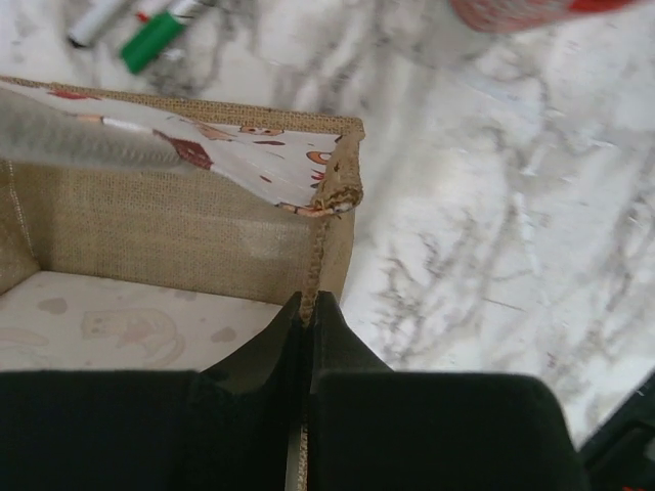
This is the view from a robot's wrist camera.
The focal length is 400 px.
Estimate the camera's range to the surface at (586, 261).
27.2 cm
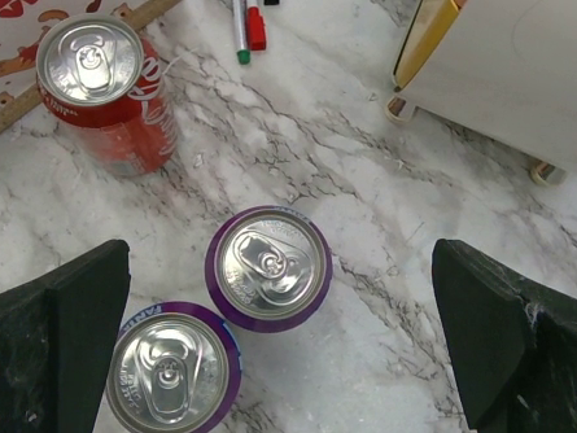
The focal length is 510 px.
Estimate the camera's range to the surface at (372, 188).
38.2 cm
